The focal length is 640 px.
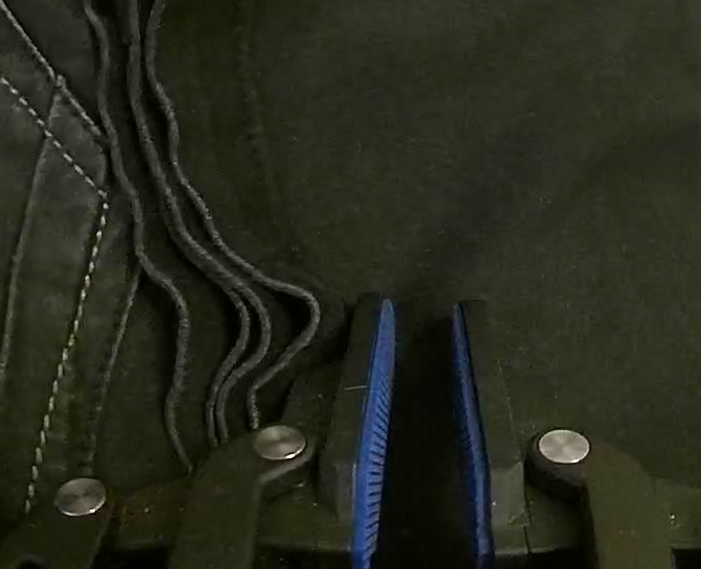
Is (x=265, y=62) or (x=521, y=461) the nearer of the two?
(x=521, y=461)

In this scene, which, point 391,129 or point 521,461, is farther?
point 391,129

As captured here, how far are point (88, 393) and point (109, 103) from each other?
0.049 metres

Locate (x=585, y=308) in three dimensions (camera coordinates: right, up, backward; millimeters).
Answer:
(50, -6, -133)

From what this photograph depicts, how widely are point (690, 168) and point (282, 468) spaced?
0.134 metres

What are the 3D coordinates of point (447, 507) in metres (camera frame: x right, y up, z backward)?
(0.017, -0.042, -0.112)

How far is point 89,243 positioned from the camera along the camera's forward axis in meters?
0.102

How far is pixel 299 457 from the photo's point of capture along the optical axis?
3.08 inches

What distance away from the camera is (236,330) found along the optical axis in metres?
0.107

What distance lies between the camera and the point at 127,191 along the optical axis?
10.4 cm

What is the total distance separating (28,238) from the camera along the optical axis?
9.7 centimetres

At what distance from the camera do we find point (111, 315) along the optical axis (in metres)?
0.101

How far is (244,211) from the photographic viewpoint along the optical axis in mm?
111

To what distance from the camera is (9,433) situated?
0.090 metres

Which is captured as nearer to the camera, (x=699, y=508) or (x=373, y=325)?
(x=699, y=508)

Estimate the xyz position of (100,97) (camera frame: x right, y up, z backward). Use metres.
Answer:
(-0.045, 0.031, -0.103)

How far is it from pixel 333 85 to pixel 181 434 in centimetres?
6.9

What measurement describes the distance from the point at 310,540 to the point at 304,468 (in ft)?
0.035

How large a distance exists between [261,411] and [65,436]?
0.108 ft

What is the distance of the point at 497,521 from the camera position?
6.9cm
